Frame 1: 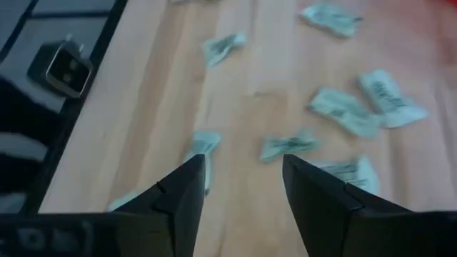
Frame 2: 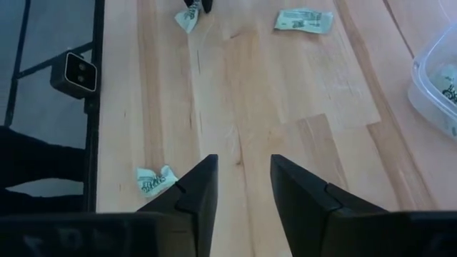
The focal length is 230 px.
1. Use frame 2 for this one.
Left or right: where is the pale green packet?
Right
